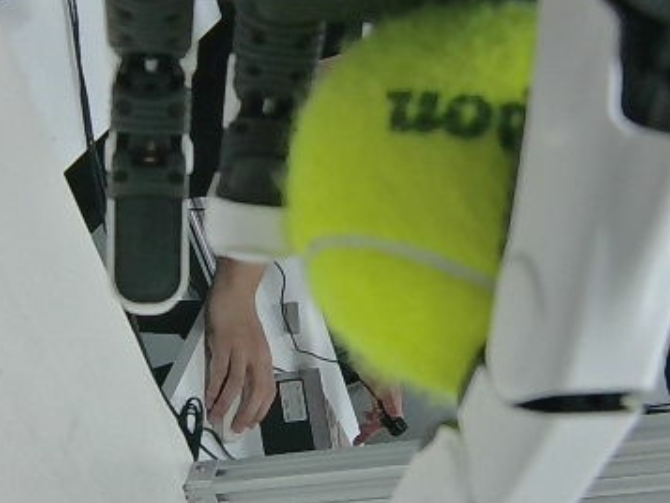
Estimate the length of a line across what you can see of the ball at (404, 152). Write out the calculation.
Physical size ≈ 4.7 cm
Opposite edges: (370, 371), (427, 7)
Size in pixels = √((427 - 370)² + (371 - 7)²) = 368 px
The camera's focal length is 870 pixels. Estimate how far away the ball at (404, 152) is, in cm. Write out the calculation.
Depth = focal length × physical size / size in pixels = 870 × 4.7 / 368 = 11.1 cm
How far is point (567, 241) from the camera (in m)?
0.08
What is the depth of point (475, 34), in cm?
10.0
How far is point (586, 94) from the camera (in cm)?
7.8
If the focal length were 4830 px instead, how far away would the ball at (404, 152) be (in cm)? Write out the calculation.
Depth = focal length × physical size / size in pixels = 4830 × 4.7 / 368 = 61.7 cm
